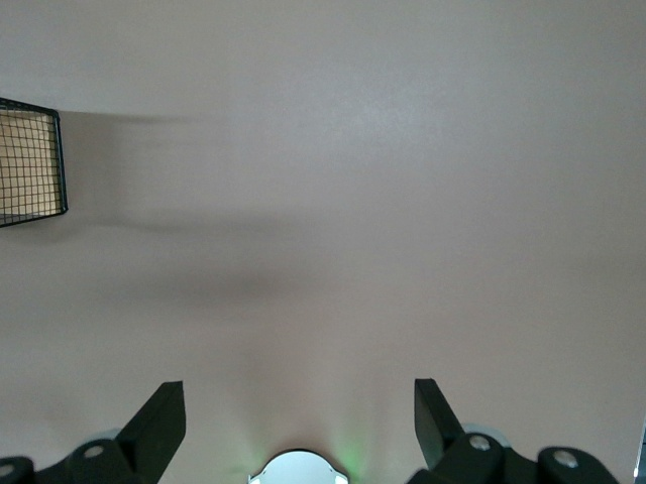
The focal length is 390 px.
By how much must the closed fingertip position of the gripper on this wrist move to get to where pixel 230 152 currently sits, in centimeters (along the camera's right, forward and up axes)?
(-13.7, 44.5, 20.2)

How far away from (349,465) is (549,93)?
0.741m

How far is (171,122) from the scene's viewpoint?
0.596 m

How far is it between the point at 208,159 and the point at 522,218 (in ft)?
1.710

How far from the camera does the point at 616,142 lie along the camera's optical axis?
0.627 m

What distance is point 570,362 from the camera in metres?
0.712

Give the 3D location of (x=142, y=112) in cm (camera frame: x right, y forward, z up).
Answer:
(-27.8, 59.1, 20.0)

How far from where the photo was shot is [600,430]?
2.447 feet

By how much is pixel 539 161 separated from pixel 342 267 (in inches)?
14.32

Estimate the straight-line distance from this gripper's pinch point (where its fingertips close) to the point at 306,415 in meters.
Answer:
0.609

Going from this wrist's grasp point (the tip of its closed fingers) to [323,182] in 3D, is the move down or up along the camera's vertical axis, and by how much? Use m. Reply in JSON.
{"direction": "up", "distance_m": 0.158}

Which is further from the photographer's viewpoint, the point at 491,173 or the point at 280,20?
the point at 491,173

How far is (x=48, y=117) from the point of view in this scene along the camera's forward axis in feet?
1.879

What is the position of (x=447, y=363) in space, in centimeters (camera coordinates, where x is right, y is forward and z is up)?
(22.0, 70.3, -21.7)

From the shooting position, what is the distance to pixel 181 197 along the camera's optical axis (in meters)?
0.621

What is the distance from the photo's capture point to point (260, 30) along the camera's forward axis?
0.573 meters

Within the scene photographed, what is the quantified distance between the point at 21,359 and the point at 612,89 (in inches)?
42.28

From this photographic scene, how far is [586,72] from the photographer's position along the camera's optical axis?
60.2cm

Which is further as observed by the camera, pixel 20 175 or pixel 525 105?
pixel 525 105

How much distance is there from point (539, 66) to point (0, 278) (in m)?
0.928

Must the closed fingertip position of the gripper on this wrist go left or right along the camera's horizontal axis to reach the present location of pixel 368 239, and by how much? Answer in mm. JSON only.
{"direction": "right", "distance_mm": 82}

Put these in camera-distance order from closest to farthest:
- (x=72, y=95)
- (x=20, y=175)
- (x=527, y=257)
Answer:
1. (x=20, y=175)
2. (x=72, y=95)
3. (x=527, y=257)

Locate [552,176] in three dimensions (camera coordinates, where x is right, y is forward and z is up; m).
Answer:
(0.372, 0.636, 0.110)

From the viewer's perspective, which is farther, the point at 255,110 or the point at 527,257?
the point at 527,257

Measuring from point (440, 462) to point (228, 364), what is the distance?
0.642 meters

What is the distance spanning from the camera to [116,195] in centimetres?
61.6

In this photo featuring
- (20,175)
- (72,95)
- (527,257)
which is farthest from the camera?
(527,257)
